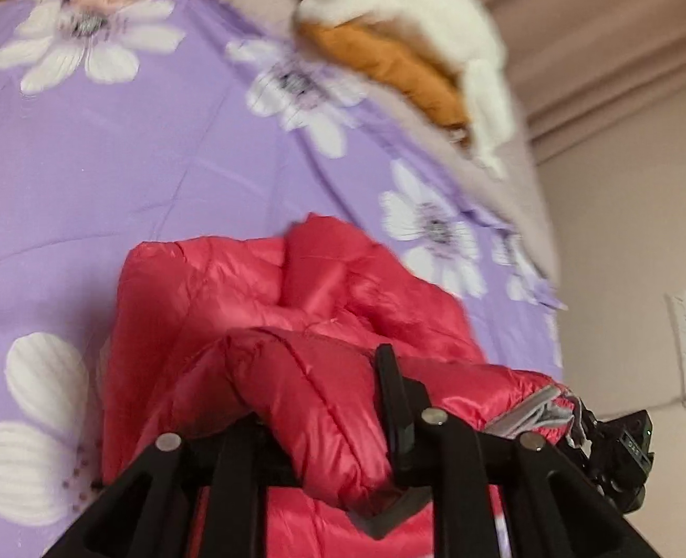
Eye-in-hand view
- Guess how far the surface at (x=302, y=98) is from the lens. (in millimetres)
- I'd estimate 376 millimetres.
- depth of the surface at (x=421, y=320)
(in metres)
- Roughly 0.263 metres.
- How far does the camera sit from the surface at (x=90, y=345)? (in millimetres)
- 161 millimetres or so.
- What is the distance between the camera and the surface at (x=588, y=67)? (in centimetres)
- 83.3 centimetres from the camera.
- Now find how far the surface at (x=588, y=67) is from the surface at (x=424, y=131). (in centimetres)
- It comes to 117.8 centimetres.
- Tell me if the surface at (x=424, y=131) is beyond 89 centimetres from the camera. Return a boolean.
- false
